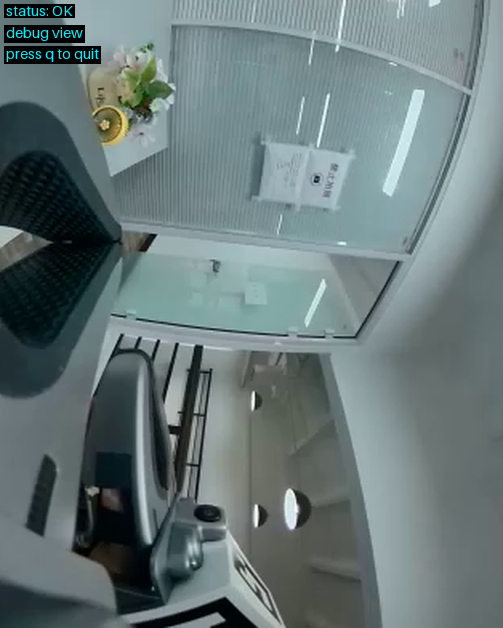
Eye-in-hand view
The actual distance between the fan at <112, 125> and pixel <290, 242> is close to 121 cm.
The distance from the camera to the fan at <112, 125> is 31 cm.
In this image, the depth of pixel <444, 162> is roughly 103 cm.
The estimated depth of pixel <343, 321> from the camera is 235 cm.
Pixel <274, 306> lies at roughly 235 cm from the camera.
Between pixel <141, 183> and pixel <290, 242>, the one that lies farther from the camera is pixel <290, 242>.
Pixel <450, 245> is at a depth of 145 cm.
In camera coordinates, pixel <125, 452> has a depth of 10 cm.
